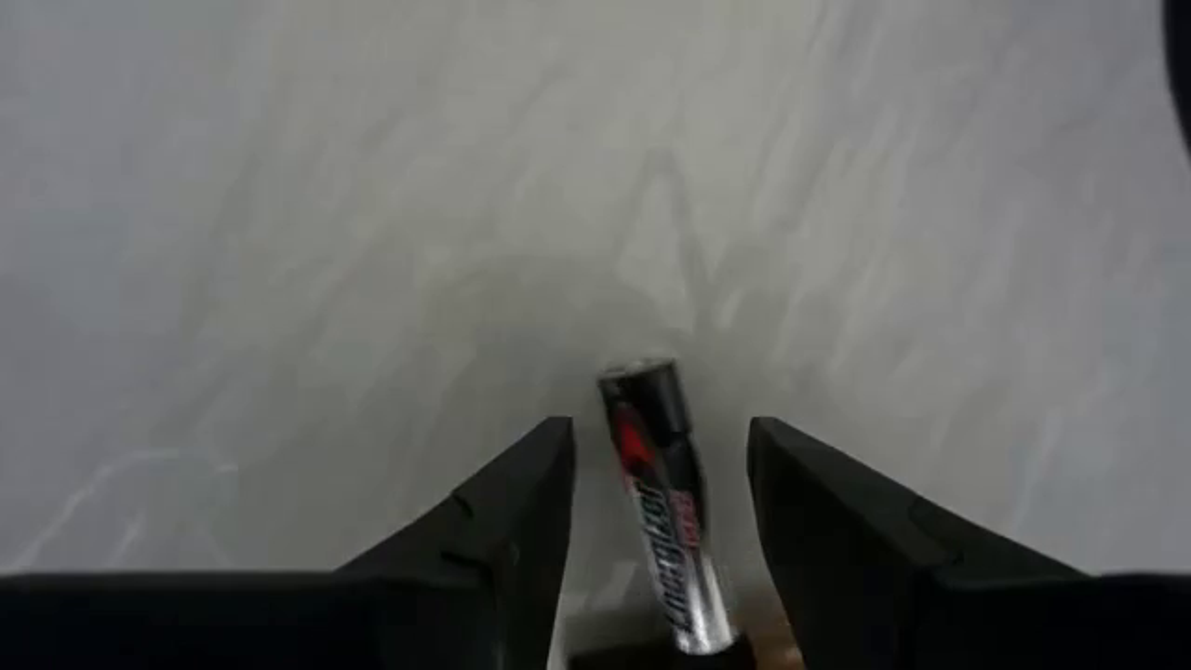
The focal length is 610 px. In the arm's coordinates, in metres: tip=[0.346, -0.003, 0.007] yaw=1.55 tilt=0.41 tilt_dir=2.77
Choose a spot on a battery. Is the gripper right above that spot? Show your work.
Battery: at (655, 503)
Where the gripper would land: (655, 446)
Error right in the image ≈ -0.003 m
Error up in the image ≈ -0.008 m
Image right, in the arm's axes = (cos(yaw), sin(yaw)) = (cos(1.55), sin(1.55)) = (0.021, 1.000)
Image up, in the arm's axes = (-sin(yaw), cos(yaw)) = (-1.000, 0.021)
Move = error right × image right + error up × image up = -0.003 × (0.021, 1.000) + (-0.008) × (-1.000, 0.021) = (0.008, -0.003) m
Target = tip + move = (0.346, -0.003) + (0.008, -0.003) = (0.354, -0.006) m
Distance to move = √(0.008² + (-0.003)²) = 0.009 m
Lined up (within 0.02 m)? 0.009 < 0.02, so yes
